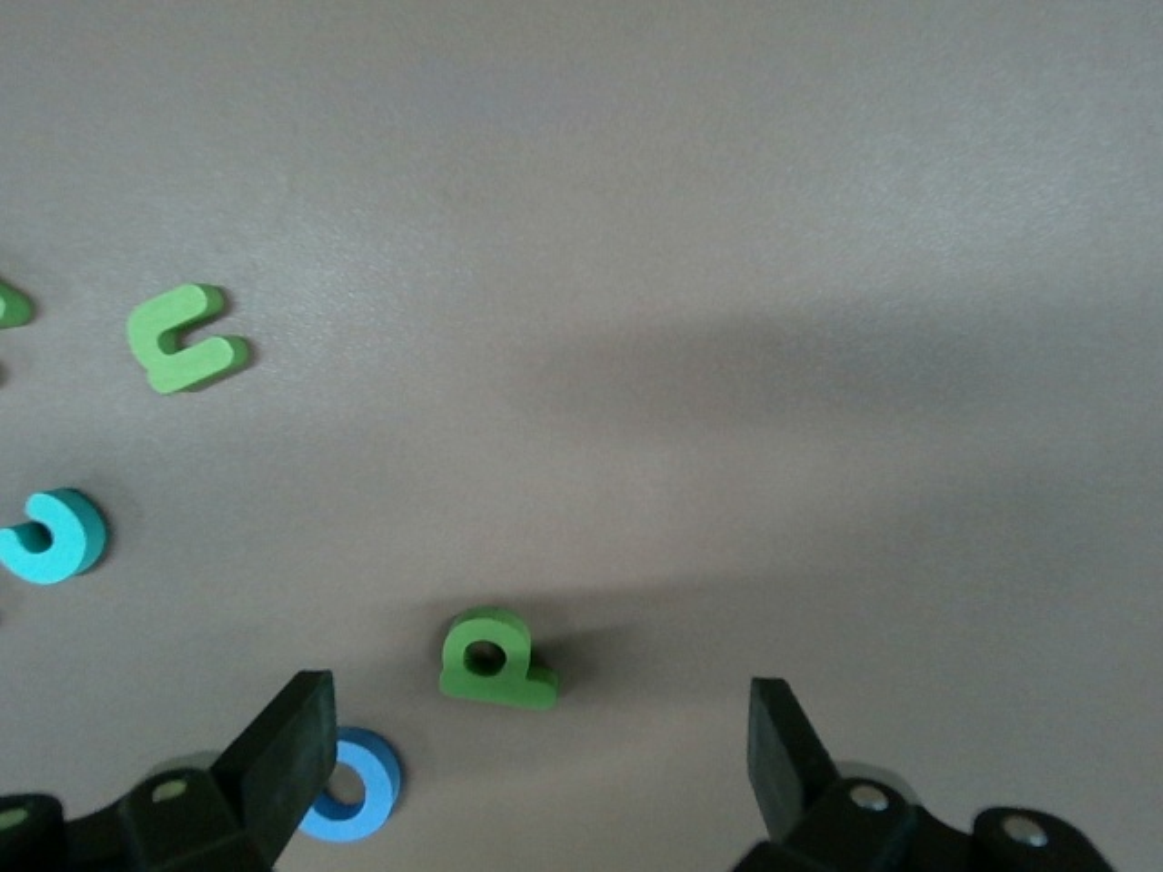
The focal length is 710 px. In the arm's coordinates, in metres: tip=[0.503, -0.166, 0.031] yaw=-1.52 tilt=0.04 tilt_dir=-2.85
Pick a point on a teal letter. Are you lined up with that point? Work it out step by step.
Teal letter: pixel (57, 535)
Going straight down, the gripper lands at: (549, 647)
Gap right in the picture ~ -0.130 m
Gap up in the picture ~ 0.038 m
Picture right, in the arm's axes = (cos(yaw), sin(yaw)) = (cos(-1.52), sin(-1.52)) = (0.051, -0.999)
Picture up, in the arm's axes = (-sin(yaw), cos(yaw)) = (0.999, 0.051)
Move = gap right * picture right + gap up * picture up = -0.130 * (0.051, -0.999) + 0.038 * (0.999, 0.051) = (0.031, 0.132) m
Goal = tip + move = (0.503, -0.166) + (0.031, 0.132) = (0.534, -0.034) m
Distance to move = sqrt(0.031**2 + 0.132**2) = 0.136 m
Lined up (within 0.02 m)? 0.136 >= 0.02, so no
